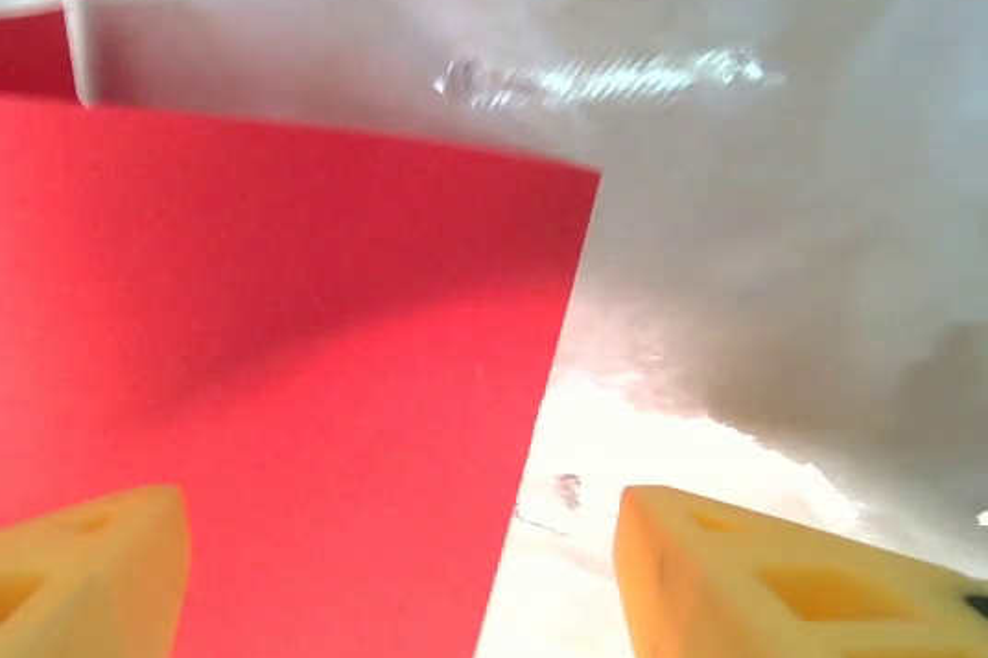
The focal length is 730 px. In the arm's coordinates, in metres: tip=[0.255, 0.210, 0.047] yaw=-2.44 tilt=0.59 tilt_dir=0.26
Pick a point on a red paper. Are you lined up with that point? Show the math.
Red paper: pixel (297, 325)
Spot straight below the gripper: (506, 419)
Gap right in the picture: about -0.025 m
Gap up in the picture: about 0.018 m
Picture right, in the arm's axes = (cos(yaw), sin(yaw)) = (cos(-2.44), sin(-2.44)) = (-0.764, -0.645)
Picture up, in the arm's axes = (-sin(yaw), cos(yaw)) = (0.645, -0.764)
Move = gap right * picture right + gap up * picture up = -0.025 * (-0.764, -0.645) + 0.018 * (0.645, -0.764) = (0.031, 0.002) m
Goal = tip + move = (0.255, 0.210) + (0.031, 0.002) = (0.286, 0.212) m
Distance to move = sqrt(0.031^2 + 0.002^2) = 0.031 m
Lined up (within 0.02 m)? 0.031 >= 0.02, so no
